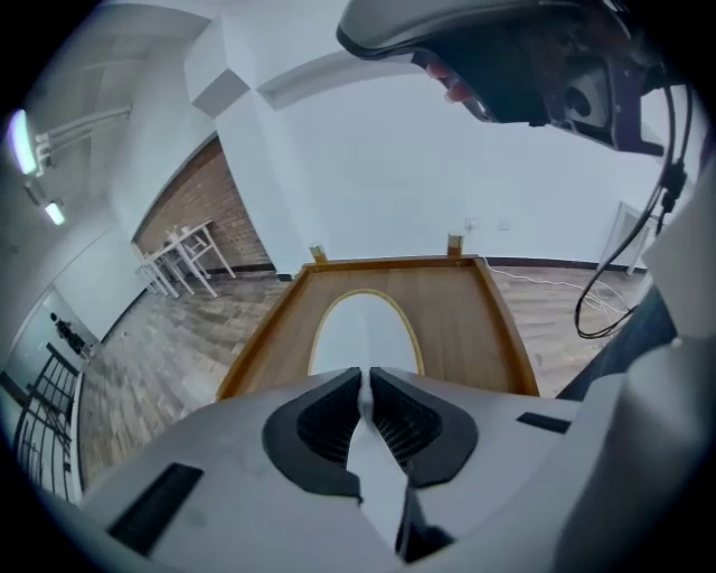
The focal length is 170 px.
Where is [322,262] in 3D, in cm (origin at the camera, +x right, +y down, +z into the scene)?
(-6.8, -4.2, 28.9)

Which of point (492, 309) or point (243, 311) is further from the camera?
point (243, 311)

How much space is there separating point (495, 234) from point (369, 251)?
38.49 inches

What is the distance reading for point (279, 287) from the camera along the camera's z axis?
1498 millimetres

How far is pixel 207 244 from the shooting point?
5.238 feet

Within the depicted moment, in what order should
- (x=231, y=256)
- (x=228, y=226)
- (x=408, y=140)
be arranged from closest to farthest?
1. (x=408, y=140)
2. (x=228, y=226)
3. (x=231, y=256)

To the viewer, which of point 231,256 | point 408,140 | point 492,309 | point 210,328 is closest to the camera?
point 492,309

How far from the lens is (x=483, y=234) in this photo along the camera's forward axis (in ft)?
3.49

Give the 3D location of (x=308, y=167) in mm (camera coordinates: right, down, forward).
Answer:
(-372, -827, 1010)

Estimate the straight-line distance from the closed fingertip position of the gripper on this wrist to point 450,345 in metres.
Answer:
0.09

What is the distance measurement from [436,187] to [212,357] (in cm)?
197.7

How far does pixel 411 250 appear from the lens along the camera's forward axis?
4.212ft

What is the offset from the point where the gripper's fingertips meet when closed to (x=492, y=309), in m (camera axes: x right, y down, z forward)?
(0.137, -0.028, 0.051)

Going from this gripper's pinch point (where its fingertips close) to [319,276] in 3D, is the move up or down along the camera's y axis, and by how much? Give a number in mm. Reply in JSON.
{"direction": "up", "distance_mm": 69}

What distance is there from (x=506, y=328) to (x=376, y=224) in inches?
46.62

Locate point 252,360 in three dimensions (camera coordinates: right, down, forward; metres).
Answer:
(-0.128, 0.087, 0.169)

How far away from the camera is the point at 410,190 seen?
3.291 feet

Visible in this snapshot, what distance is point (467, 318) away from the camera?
163mm

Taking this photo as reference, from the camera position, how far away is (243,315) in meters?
1.28

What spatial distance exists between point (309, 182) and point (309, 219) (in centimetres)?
28.3

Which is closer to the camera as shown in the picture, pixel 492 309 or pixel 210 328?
pixel 492 309

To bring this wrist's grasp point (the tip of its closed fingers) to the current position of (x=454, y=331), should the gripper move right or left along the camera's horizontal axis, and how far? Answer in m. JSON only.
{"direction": "right", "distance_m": 0.086}

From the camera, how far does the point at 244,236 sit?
1551mm

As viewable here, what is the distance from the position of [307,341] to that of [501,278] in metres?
1.42

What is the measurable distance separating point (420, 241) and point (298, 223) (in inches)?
35.93

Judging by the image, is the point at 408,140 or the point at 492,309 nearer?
the point at 492,309

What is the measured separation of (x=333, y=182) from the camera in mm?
1061
